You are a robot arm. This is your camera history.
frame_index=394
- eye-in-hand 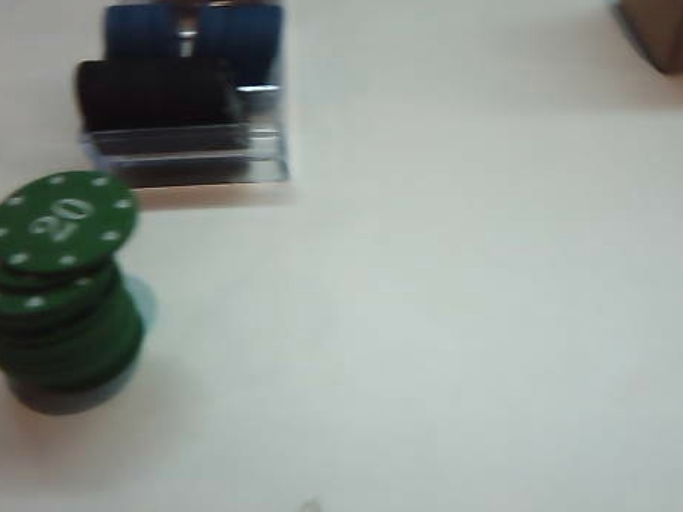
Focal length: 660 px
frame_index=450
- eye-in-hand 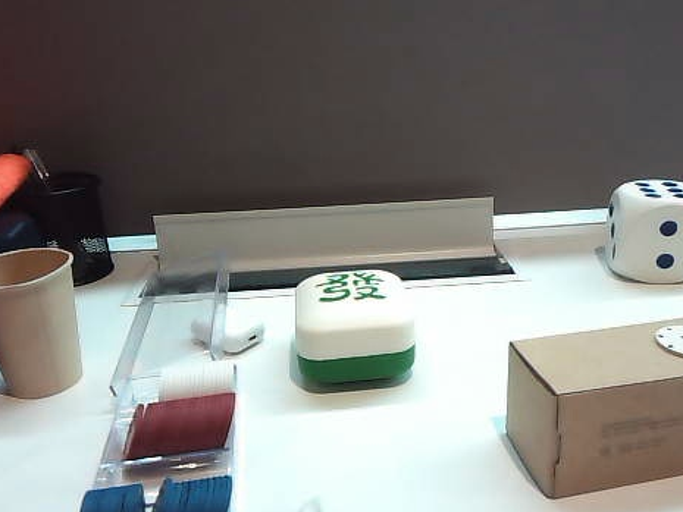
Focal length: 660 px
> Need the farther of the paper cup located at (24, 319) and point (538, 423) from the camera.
The farther one is the paper cup located at (24, 319).
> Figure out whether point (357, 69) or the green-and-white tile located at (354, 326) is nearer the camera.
Going with the green-and-white tile located at (354, 326).
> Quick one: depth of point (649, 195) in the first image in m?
Roughly 0.256 m from the viewpoint.
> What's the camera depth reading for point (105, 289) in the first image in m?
Its depth is about 0.181 m.
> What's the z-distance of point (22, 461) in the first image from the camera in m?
That's 0.198 m.
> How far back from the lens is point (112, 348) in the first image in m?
0.198 m.
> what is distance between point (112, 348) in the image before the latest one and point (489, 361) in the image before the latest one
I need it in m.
Roughly 0.115 m in a straight line.
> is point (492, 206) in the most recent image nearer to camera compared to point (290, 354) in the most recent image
no
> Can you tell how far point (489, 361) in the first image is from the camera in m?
Its depth is about 0.212 m.
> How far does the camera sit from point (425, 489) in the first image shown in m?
Looks like 0.185 m.
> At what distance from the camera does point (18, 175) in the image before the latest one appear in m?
I'd say 0.281 m.
